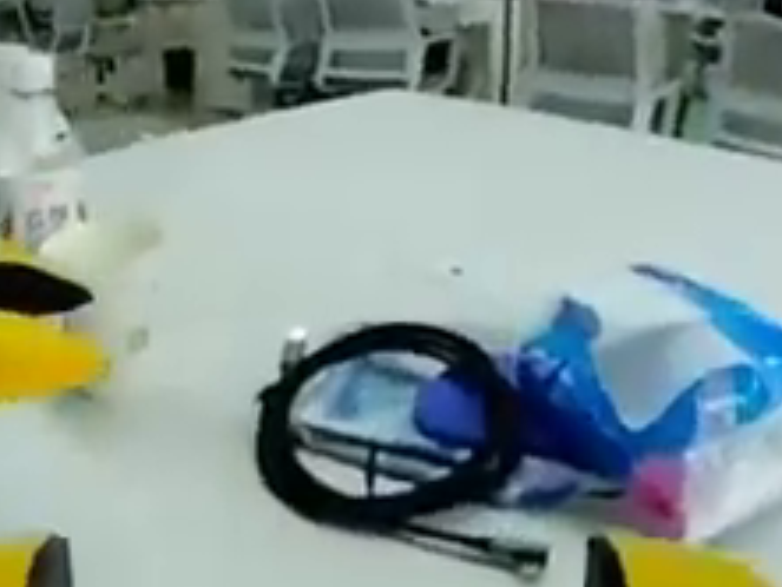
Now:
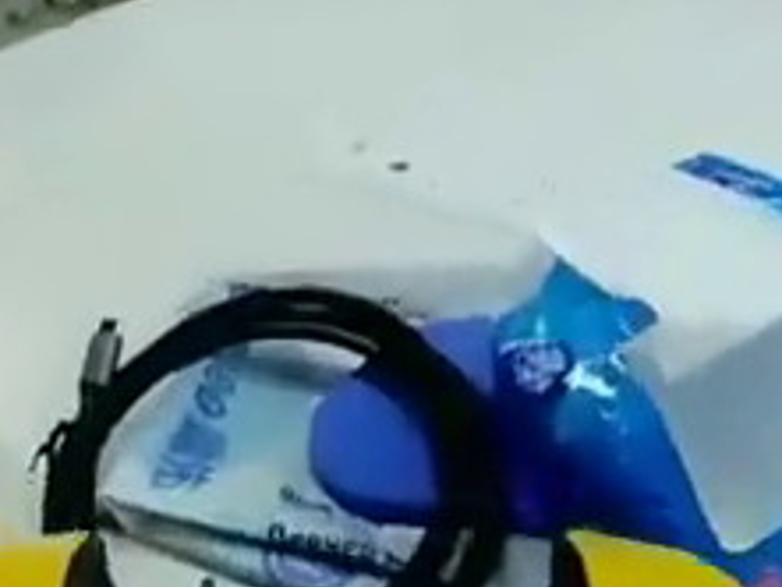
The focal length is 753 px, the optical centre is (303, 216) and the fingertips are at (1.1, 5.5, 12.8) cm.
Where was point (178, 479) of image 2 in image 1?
[340, 416]
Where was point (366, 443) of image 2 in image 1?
[447, 407]
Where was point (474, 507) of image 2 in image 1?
[505, 440]
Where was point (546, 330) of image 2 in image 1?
[549, 349]
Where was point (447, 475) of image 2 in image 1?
[491, 422]
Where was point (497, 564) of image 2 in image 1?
[516, 466]
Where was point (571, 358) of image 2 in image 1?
[562, 363]
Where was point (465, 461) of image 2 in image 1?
[501, 415]
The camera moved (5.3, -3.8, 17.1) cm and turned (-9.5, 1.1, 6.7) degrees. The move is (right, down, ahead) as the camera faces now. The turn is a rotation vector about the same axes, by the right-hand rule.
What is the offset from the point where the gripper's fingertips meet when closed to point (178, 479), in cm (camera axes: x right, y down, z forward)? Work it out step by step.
Match in image 1: (340, 416)
Lens distortion: small
With the camera's turn undone = (340, 416) rotated by (9.5, -1.1, -6.7) degrees = (340, 282)
Disparity in y = 282 − 479 = -197 px
Pixels from centre = 282 − 216 = 66 px
Depth = (focal length × move down − pixels from centre × move ahead) / disparity = (753 × (-3.8) − 66 × 17.1) / (-197) = (-2861.4 − 1128.6) / (-197) = -3990 / (-197) = 20.3 cm
Right of the camera ≈ -3.6 cm
Down from the camera ≈ 7.5 cm
From the fingertips = (right, down, depth) − fingertips = (-3.6, 7.5, 20.3) − (1.1, 5.5, 12.8) = (-4.7, 2.0, 7.5) cm
Between the fingers? no
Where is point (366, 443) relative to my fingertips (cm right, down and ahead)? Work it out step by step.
Match in image 1: (447, 407)
Lens distortion: small
With the camera's turn undone = (447, 407) rotated by (9.5, -1.1, -6.7) degrees = (442, 262)
Disparity in y = 262 − 443 = -181 px
Pixels from centre = 262 − 216 = 46 px
Depth = (focal length × move down − pixels from centre × move ahead) / disparity = (753 × (-3.8) − 46 × 17.1) / (-181) = (-2861.4 − 786.6) / (-181) = -3648 / (-181) = 20.2 cm
Right of the camera ≈ 1.7 cm
Down from the camera ≈ 6.3 cm
From the fingertips = (right, down, depth) − fingertips = (1.7, 6.3, 20.2) − (1.1, 5.5, 12.8) = (0.6, 0.8, 7.4) cm
Between the fingers? no
